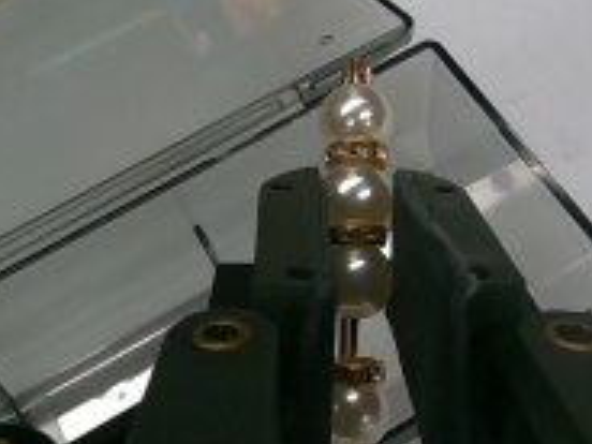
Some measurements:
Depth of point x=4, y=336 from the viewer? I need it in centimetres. ~15.6 centimetres
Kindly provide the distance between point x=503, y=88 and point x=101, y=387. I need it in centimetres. ~12.8 centimetres
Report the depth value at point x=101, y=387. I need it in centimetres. ~16.6 centimetres
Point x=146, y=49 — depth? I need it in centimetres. ~20.6 centimetres
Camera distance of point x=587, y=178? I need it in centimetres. ~17.2 centimetres
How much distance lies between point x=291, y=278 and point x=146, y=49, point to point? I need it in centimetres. ~14.2 centimetres
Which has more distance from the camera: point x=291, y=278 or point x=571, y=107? point x=571, y=107
